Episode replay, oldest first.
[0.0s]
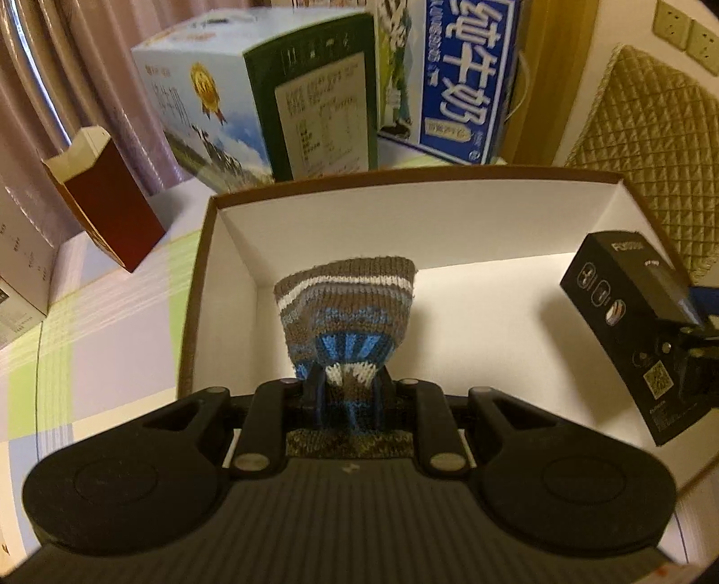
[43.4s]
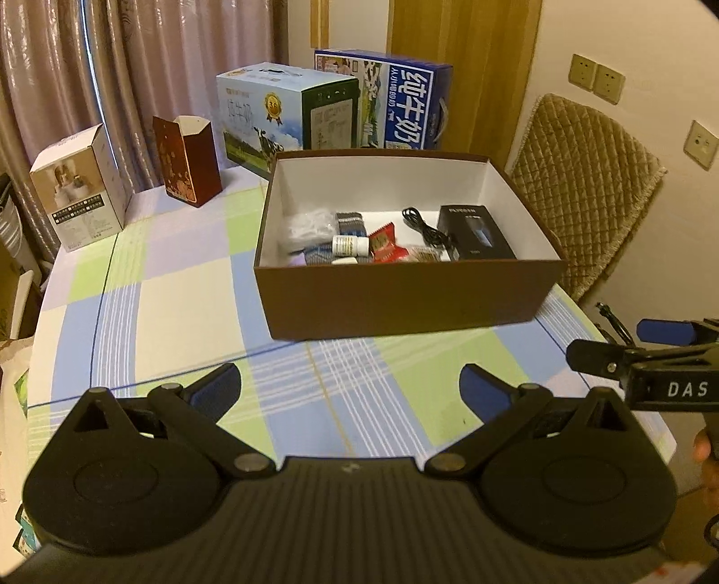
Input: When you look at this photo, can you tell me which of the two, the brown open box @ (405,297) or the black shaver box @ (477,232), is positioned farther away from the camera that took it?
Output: The black shaver box.
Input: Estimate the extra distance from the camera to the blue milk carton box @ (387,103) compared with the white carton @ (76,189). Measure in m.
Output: 0.175 meters.
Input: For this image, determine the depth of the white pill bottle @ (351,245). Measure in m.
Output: 0.429 meters.
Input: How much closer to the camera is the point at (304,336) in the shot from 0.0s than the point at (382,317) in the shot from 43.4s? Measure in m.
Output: 0.220 meters.
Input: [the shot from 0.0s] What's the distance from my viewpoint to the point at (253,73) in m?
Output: 0.173 meters.
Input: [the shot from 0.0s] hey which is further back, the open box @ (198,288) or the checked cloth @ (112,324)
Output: The checked cloth.
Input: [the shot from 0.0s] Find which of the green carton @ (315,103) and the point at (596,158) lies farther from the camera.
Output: The point at (596,158).
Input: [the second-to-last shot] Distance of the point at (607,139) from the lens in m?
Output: 0.505 meters.
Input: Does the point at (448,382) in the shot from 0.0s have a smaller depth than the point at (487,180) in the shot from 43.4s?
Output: Yep.
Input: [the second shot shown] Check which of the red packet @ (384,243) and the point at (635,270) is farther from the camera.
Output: The point at (635,270).
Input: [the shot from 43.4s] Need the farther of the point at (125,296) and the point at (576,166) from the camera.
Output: The point at (576,166).
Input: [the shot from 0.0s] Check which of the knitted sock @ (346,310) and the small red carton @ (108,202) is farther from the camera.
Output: The small red carton.
